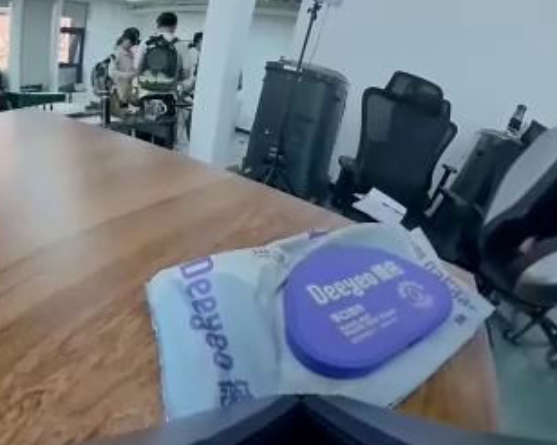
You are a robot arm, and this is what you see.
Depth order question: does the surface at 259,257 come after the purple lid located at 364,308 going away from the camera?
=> yes
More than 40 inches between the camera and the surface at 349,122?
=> yes
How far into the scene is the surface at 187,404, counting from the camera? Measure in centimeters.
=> 9.0
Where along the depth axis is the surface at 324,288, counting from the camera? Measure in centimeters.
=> 13.3
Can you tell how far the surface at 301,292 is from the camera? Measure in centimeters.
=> 12.9
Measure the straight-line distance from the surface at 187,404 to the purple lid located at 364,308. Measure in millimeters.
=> 91
